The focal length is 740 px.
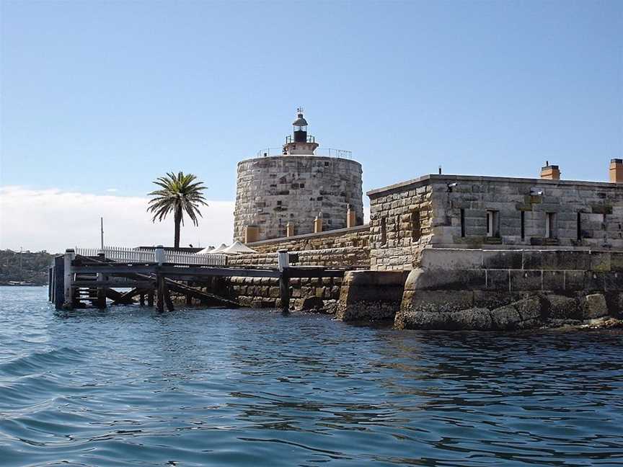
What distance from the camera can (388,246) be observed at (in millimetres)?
20938

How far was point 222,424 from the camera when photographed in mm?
7176

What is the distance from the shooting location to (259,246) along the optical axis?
3750cm

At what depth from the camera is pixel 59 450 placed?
6.21 metres

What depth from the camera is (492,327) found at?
16031 millimetres

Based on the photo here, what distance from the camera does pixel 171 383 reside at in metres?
9.49

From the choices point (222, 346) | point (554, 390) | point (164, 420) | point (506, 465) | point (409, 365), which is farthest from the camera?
point (222, 346)

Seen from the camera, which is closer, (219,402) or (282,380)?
(219,402)

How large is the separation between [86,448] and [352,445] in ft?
7.41

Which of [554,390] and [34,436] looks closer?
[34,436]

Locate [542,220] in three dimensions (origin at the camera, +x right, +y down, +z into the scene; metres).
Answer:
(5.96, -0.34, 19.17)

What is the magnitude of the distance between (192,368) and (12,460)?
5.08 m

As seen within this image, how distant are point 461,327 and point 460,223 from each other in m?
3.57

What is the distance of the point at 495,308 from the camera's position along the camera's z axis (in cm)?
1616

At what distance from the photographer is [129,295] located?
30.0 metres

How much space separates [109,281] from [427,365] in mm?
17350

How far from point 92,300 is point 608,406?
79.4ft

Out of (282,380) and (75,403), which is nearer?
(75,403)

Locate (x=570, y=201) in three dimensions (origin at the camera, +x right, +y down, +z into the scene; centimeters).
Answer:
(677, -84, 1942)

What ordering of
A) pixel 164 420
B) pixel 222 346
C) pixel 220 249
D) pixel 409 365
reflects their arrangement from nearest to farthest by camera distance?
pixel 164 420 < pixel 409 365 < pixel 222 346 < pixel 220 249

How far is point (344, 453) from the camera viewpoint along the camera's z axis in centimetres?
618

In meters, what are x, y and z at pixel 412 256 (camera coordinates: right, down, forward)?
(2.63, 0.61, 19.42)

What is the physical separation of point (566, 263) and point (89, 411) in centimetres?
1207
